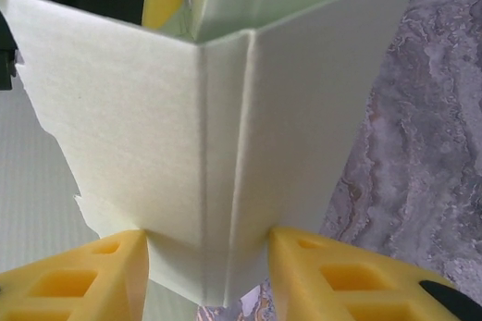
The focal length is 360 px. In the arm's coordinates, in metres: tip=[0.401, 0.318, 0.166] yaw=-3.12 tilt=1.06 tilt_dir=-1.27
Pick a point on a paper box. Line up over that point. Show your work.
Paper box: at (203, 130)
Going straight down, the gripper lands at: (207, 244)
Error right in the picture ≈ 0.017 m
Error up in the picture ≈ 0.013 m
Picture right, in the arm's axes = (cos(yaw), sin(yaw)) = (cos(-3.12), sin(-3.12)) = (-1.000, -0.022)
Picture up, in the arm's axes = (-sin(yaw), cos(yaw)) = (0.022, -1.000)
Move = error right × picture right + error up × picture up = 0.017 × (-1.000, -0.022) + 0.013 × (0.022, -1.000) = (-0.017, -0.013) m
New position = tip + move = (0.401, 0.318) + (-0.017, -0.013) = (0.384, 0.305) m
Distance to move = √((-0.017)² + (-0.013)²) = 0.021 m
Lined up before the move (within 0.02 m)? 0.021 ≥ 0.02, so no
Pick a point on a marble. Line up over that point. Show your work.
Marble: at (415, 199)
Going straight down, the gripper lands at: (207, 244)
Error right in the picture ≈ 0.061 m
Error up in the picture ≈ 0.042 m
Picture right, in the arm's axes = (cos(yaw), sin(yaw)) = (cos(-3.12), sin(-3.12)) = (-1.000, -0.022)
Picture up, in the arm's axes = (-sin(yaw), cos(yaw)) = (0.022, -1.000)
Move = error right × picture right + error up × picture up = 0.061 × (-1.000, -0.022) + 0.042 × (0.022, -1.000) = (-0.060, -0.043) m
New position = tip + move = (0.401, 0.318) + (-0.060, -0.043) = (0.341, 0.275) m
Distance to move = √((-0.060)² + (-0.043)²) = 0.074 m
Lined up before the move (within 0.02 m)? 0.074 ≥ 0.02, so no
